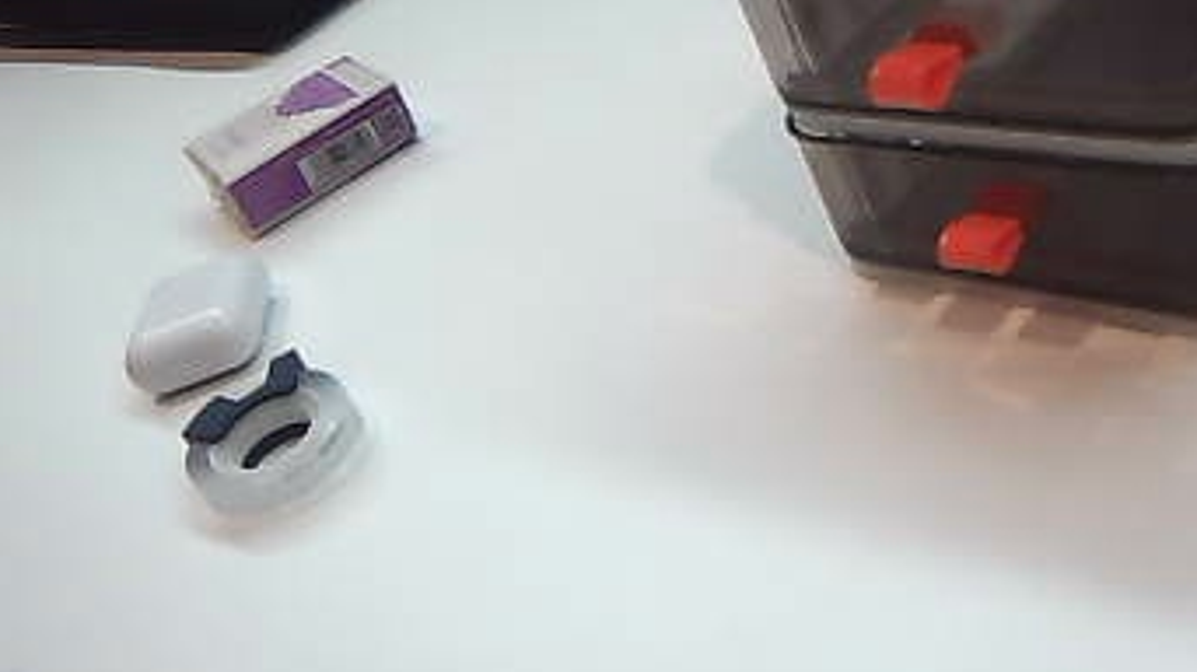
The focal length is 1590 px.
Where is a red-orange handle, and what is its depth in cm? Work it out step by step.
Pixel: (915, 68)
Opposite edges: (869, 70), (964, 70)
Size in pixels = 964 − 869 = 95 px
True size ≈ 2.1 cm
Depth = focal length × true size ÷ size in pixels = 1590 × 2.1 ÷ 95 = 35.1 cm
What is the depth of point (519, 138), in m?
0.584
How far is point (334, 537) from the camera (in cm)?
42.4
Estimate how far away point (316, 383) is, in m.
0.465
